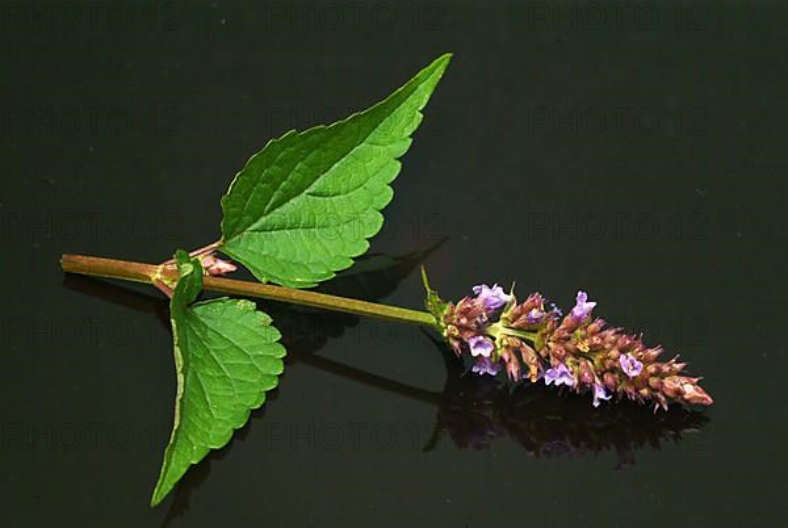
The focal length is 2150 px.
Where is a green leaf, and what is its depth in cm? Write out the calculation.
Position in the image: (214, 372)
Endpoints: (156, 503), (227, 298)
Apparent size = sqrt((227 - 156)^2 + (503 - 298)^2) = 217 px
Physical size: about 4.9 cm
Depth = focal length * physical size / apparent size = 2150 * 4.9 / 217 = 48.5 cm
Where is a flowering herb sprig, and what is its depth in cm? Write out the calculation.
Position in the image: (318, 243)
Endpoints: (66, 259), (696, 380)
Apparent size = sqrt((696 - 66)^2 + (380 - 259)^2) = 642 px
Physical size: about 14.9 cm
Depth = focal length * physical size / apparent size = 2150 * 14.9 / 642 = 49.9 cm
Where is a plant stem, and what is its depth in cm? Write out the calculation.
Position in the image: (242, 288)
Endpoints: (61, 259), (434, 319)
Apparent size = sqrt((434 - 61)^2 + (319 - 259)^2) = 378 px
Physical size: about 9.0 cm
Depth = focal length * physical size / apparent size = 2150 * 9.0 / 378 = 51.2 cm
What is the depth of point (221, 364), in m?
0.491
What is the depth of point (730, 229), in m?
0.560
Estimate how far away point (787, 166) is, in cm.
57.8
